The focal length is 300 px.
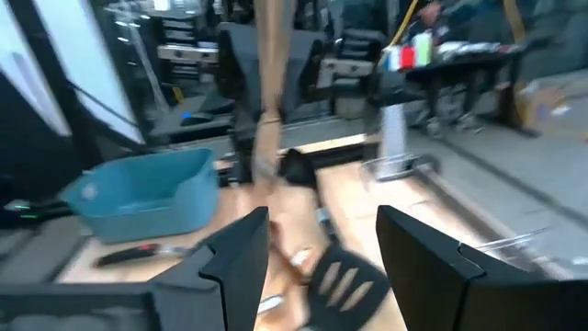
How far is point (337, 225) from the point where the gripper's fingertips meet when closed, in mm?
472

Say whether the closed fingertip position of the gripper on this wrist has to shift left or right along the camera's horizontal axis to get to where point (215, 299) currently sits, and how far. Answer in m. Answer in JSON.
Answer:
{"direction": "left", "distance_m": 0.026}

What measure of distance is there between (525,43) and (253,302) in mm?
3544

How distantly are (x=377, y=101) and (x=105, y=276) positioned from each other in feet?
2.07

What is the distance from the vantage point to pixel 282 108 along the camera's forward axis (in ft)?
0.61

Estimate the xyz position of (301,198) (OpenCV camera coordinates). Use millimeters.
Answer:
(6, 72, 679)

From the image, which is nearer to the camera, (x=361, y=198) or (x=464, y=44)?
(x=361, y=198)

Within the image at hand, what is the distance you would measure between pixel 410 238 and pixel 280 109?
12.5 cm

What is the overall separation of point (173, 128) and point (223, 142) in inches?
8.16

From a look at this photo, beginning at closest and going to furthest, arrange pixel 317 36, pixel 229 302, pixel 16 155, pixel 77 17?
pixel 229 302
pixel 317 36
pixel 16 155
pixel 77 17

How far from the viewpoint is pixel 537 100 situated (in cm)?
313.7

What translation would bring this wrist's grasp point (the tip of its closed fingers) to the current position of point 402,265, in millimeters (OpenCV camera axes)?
(19, 10, -24)

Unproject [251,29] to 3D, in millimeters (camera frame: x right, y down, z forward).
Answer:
(-35, -99, 214)

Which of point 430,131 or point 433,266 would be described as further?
point 430,131

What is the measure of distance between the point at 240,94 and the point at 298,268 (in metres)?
0.32

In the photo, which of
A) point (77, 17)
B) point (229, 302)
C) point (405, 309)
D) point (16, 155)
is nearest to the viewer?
point (229, 302)

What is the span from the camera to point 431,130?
10.947ft

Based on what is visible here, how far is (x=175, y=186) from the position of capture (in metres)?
0.73

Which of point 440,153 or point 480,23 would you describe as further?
point 480,23

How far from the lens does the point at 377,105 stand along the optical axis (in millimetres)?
658

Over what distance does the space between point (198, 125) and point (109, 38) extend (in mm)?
3188

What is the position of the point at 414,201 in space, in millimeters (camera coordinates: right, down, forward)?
(236, 72, 604)

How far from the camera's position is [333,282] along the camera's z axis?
412 mm

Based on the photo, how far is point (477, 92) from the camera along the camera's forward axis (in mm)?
3363

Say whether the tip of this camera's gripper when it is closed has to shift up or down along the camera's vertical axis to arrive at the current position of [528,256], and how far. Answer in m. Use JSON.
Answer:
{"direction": "down", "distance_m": 0.109}

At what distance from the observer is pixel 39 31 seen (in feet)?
1.91

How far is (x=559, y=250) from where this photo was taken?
153.8 cm
